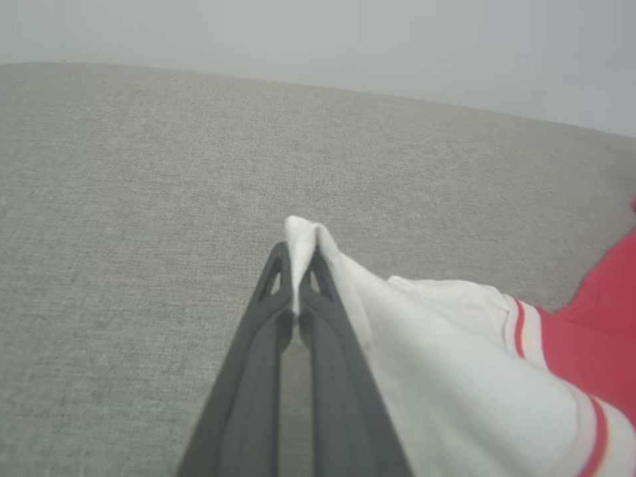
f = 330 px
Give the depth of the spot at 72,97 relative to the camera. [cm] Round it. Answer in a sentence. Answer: From the lens, the spot at 72,97 is about 27 cm away.
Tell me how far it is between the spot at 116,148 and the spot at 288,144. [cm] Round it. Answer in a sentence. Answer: The distance of the spot at 116,148 from the spot at 288,144 is about 13 cm.
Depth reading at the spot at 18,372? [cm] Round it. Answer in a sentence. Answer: The estimated depth of the spot at 18,372 from the camera is 12 cm.
